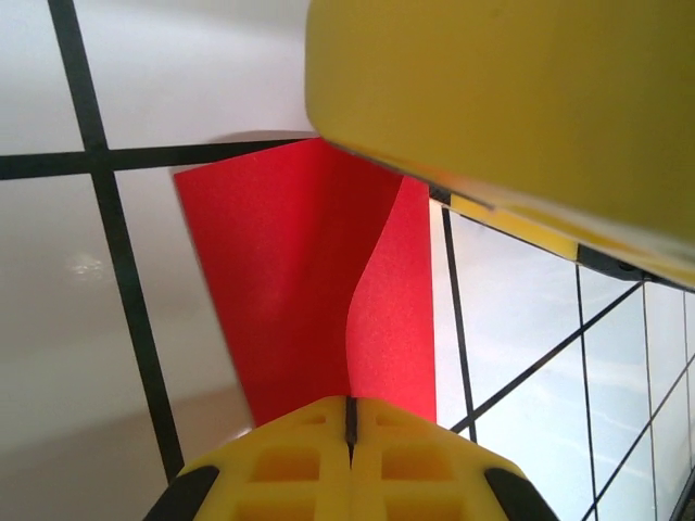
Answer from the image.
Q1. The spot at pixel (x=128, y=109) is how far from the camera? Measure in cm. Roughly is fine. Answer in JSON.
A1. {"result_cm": 8}

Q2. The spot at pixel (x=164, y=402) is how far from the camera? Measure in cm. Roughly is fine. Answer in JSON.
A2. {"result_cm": 9}

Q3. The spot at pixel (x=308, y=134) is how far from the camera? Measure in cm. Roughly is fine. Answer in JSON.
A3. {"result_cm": 11}

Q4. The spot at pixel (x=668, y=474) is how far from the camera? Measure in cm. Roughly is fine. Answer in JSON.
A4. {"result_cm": 33}

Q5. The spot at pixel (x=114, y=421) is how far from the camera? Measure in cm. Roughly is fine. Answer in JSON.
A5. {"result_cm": 8}

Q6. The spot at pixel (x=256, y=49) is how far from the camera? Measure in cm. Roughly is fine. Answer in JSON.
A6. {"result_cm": 10}

